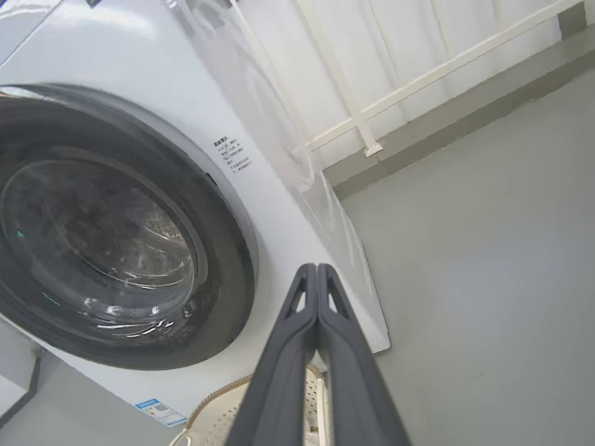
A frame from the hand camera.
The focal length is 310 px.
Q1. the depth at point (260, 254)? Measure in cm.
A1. 45.6

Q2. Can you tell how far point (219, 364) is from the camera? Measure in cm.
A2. 58.5

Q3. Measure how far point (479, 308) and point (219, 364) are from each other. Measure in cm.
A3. 49.1

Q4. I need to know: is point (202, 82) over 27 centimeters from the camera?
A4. Yes

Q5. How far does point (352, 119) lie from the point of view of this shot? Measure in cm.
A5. 110.4

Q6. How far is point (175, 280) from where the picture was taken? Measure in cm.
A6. 54.5

